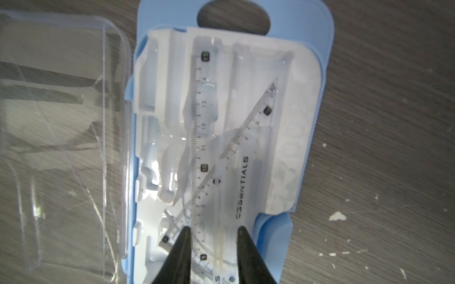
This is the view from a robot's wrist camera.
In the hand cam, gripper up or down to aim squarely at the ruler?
Shift down.
